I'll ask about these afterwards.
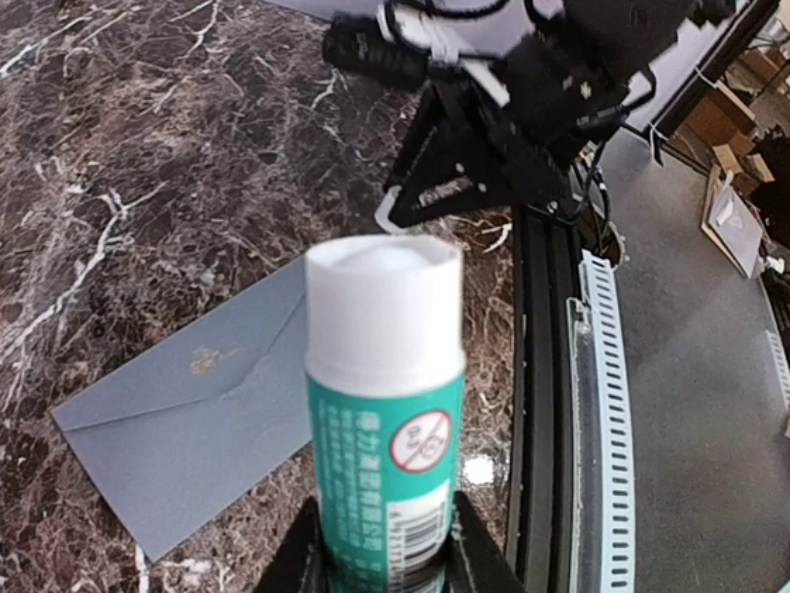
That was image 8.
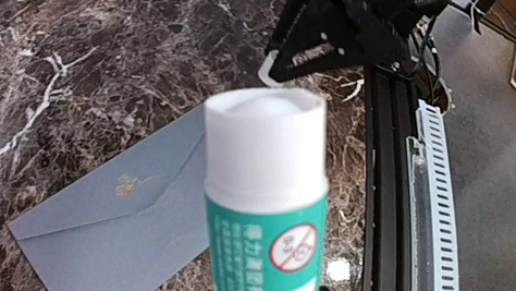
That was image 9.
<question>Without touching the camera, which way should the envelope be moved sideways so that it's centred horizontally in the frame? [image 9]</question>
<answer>right</answer>
